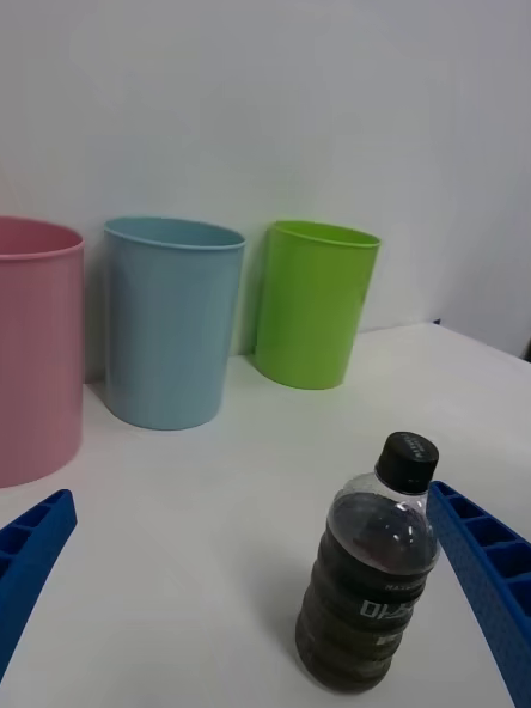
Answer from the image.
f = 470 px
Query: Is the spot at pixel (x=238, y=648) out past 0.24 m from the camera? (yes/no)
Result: Yes.
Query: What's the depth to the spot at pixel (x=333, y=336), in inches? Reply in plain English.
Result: The spot at pixel (x=333, y=336) is at a depth of 27.0 in.
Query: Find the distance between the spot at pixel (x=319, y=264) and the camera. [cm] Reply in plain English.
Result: The range from the camera to the spot at pixel (x=319, y=264) is 63.8 cm.
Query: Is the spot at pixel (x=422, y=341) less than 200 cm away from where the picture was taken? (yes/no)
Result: Yes.
